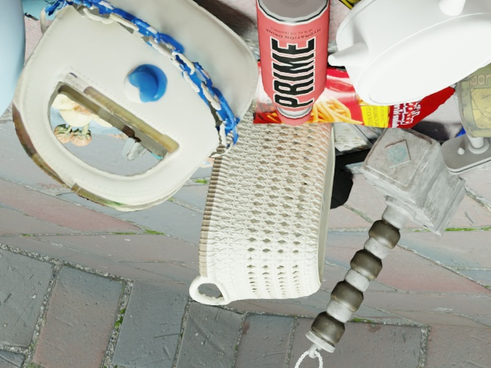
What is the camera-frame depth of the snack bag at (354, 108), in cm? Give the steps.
Edges: (256, 89), (449, 97)
Real size parallel to the image plane ≈ 21.2 cm
Apparent size = √((449 - 256)² + (97 - 89)²) = 193 px
Focal length ≈ 710 px
Distance from the camera = focal length × real size / apparent size = 710 × 21.2 / 193 = 78.0 cm
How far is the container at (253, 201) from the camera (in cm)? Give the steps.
Edges: (245, 119), (245, 300)
Real size parallel to the image plane ≈ 21.8 cm
Apparent size = 300 - 119 = 181 px
Distance from the camera = focal length × real size / apparent size = 710 × 21.8 / 181 = 85.5 cm
